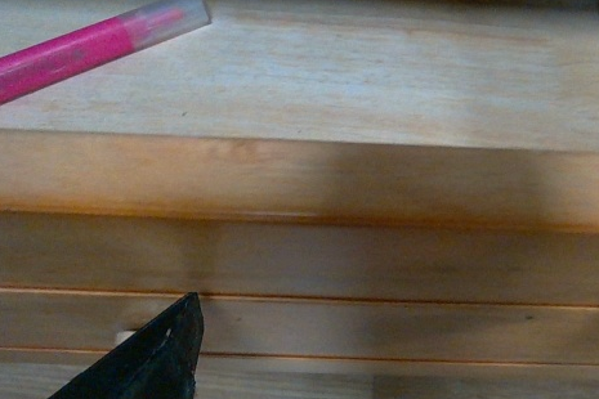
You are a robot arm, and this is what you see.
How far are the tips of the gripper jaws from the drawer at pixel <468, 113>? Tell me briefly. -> Straight-line range from the fingertips to the drawer at pixel <468, 113>: 129 mm.
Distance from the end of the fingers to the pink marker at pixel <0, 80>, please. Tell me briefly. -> The pink marker at pixel <0, 80> is located 187 mm from the end effector's fingertips.
